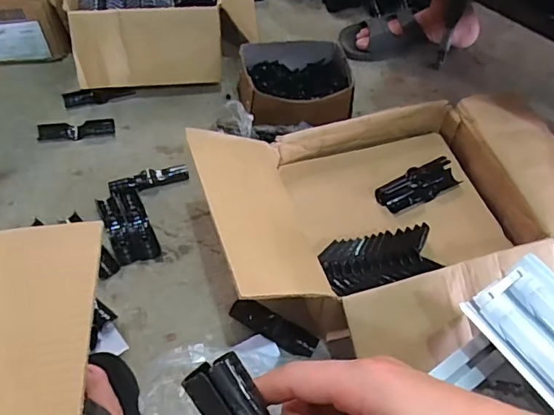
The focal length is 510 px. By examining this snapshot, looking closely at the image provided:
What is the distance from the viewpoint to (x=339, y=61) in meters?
1.002

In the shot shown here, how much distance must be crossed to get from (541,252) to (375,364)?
52.3 centimetres

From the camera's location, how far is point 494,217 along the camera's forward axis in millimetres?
786

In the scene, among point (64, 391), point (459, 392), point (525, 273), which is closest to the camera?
point (459, 392)

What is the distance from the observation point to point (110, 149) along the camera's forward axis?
0.915m

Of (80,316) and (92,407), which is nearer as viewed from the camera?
(80,316)

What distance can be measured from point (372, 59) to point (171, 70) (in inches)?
17.33

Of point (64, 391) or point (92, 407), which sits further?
point (92, 407)

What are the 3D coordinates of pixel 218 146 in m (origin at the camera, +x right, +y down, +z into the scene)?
(-0.079, -0.084, 0.694)

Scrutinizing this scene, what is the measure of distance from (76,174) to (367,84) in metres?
0.612

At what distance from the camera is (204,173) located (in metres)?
0.643

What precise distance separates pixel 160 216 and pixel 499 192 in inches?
21.34

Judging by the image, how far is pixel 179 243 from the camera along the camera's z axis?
2.660ft

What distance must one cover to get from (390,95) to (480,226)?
407 mm

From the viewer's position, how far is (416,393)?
9.46 inches

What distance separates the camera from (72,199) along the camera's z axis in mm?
835

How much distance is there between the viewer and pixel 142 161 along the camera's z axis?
909mm

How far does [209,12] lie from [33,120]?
0.377 meters

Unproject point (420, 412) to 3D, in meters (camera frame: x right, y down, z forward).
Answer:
(0.066, 0.095, 0.233)

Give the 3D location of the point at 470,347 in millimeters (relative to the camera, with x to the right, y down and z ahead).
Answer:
(220, 159, 572)

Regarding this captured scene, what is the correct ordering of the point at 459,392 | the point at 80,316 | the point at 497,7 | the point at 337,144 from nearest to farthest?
1. the point at 459,392
2. the point at 80,316
3. the point at 337,144
4. the point at 497,7

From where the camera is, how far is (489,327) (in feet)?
1.754
